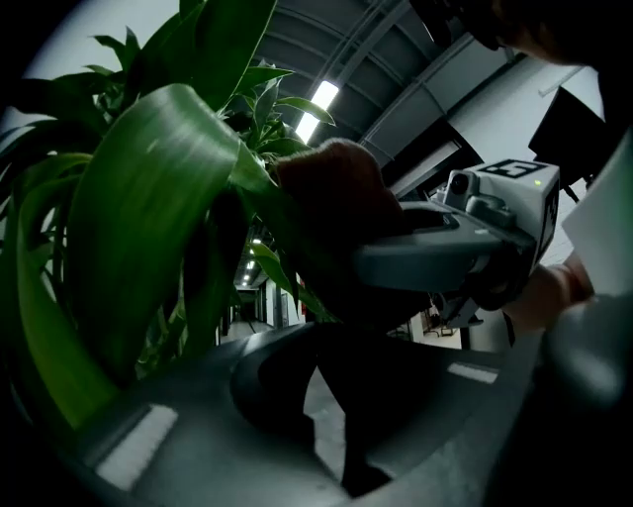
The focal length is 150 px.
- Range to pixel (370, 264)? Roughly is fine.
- 8 cm
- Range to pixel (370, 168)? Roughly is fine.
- 8 cm
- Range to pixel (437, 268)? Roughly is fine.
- 7 cm
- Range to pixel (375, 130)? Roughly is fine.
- 141 cm
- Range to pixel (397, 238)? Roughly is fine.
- 9 cm
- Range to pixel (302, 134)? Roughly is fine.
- 155 cm
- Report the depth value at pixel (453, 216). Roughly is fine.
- 10 cm
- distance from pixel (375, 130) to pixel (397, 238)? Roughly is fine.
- 203 cm
